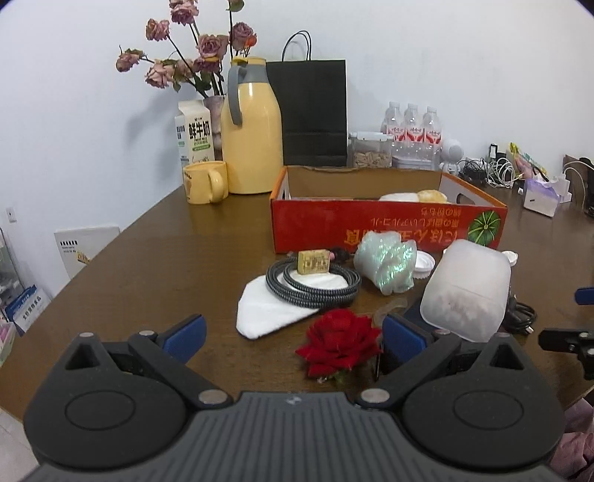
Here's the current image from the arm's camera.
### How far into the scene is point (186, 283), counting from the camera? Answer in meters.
Maybe 0.295 m.

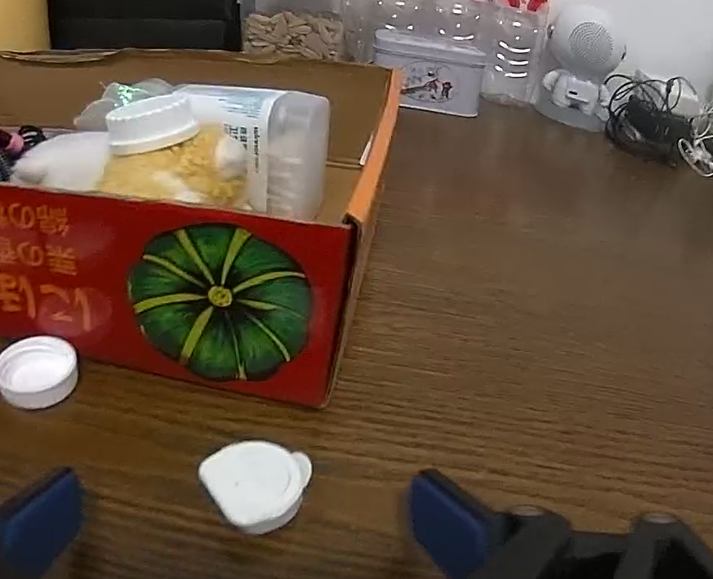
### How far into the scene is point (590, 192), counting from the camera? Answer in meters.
Maybe 0.433 m.

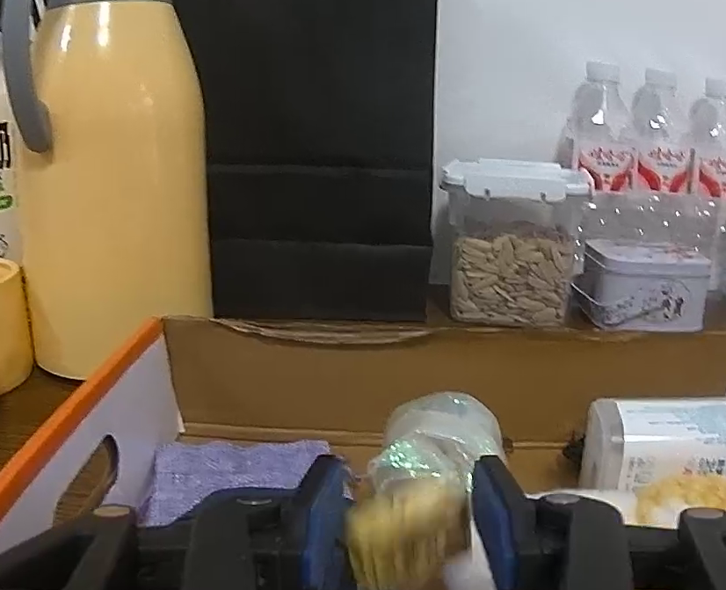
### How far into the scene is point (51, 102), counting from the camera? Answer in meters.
Maybe 0.358 m.

